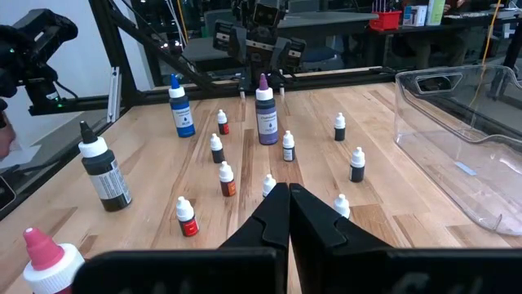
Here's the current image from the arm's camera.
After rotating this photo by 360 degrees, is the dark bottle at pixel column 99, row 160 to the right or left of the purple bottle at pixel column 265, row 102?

left

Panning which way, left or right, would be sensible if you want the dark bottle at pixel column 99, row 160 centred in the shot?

left

